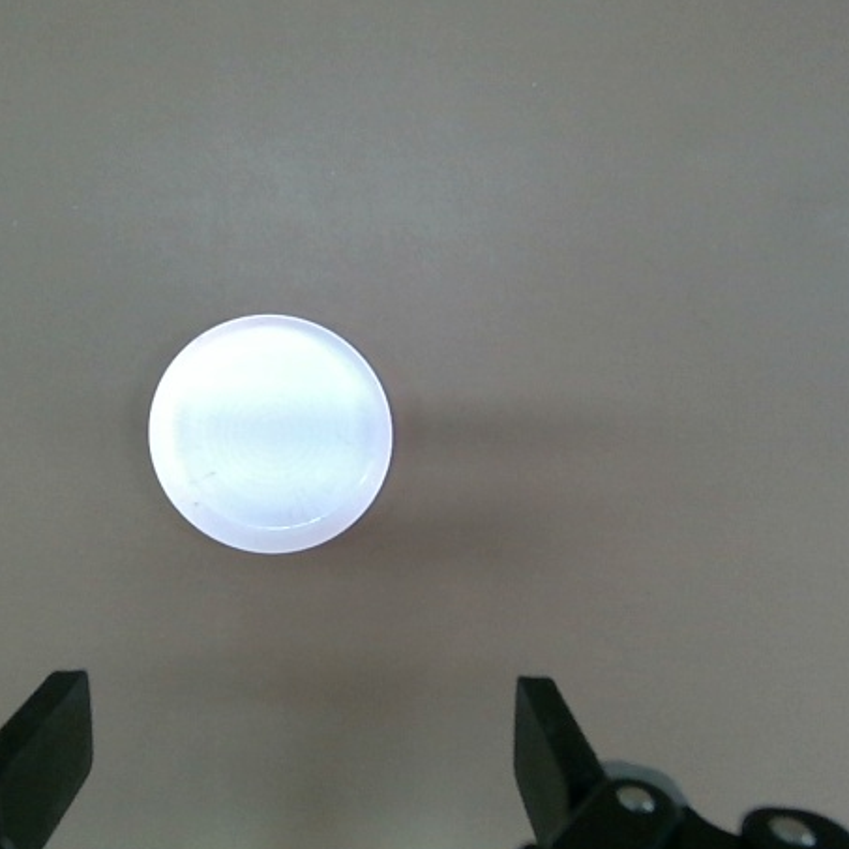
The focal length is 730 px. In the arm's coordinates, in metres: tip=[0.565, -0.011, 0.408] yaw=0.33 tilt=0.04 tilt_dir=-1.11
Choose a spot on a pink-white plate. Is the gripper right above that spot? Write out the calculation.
Pink-white plate: pixel (268, 435)
Going straight down, the gripper lands at: (335, 429)
Error right in the image: about -0.051 m
Error up in the image: about -0.005 m
Image right, in the arm's axes = (cos(yaw), sin(yaw)) = (cos(0.33), sin(0.33)) = (0.946, 0.324)
Image up, in the arm's axes = (-sin(yaw), cos(yaw)) = (-0.324, 0.946)
Move = error right * image right + error up * image up = -0.051 * (0.946, 0.324) + (-0.005) * (-0.324, 0.946) = (-0.047, -0.021) m
Goal = tip + move = (0.565, -0.011) + (-0.047, -0.021) = (0.518, -0.032) m
Distance to move = sqrt((-0.047)^2 + (-0.021)^2) = 0.051 m
Lined up (within 0.02 m)? 0.051 >= 0.02, so no
